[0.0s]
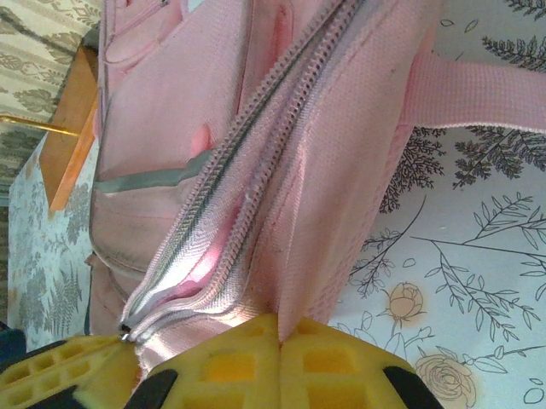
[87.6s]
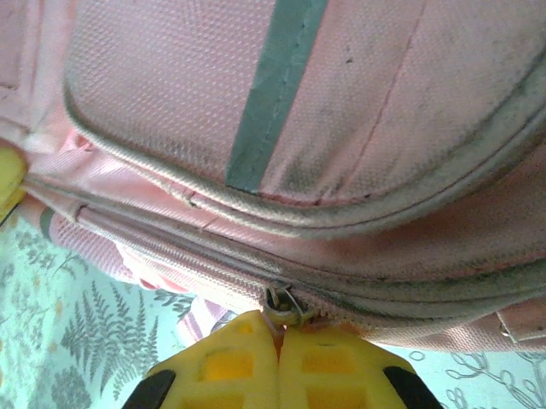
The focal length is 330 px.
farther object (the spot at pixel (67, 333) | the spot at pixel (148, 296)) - the spot at pixel (67, 333)
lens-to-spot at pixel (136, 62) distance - 10.1 cm
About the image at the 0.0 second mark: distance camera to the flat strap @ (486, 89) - 14.4 cm
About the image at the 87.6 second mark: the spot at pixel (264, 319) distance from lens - 8.4 cm
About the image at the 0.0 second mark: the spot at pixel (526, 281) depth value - 13.9 cm
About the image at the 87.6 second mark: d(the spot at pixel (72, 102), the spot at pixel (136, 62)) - 2.8 cm
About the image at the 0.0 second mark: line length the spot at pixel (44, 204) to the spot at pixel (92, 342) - 49.6 cm
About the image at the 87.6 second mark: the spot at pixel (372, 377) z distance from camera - 6.0 cm
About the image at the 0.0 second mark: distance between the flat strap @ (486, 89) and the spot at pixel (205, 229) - 13.5 cm
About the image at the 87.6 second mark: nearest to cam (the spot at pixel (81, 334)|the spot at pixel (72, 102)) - the spot at pixel (72, 102)
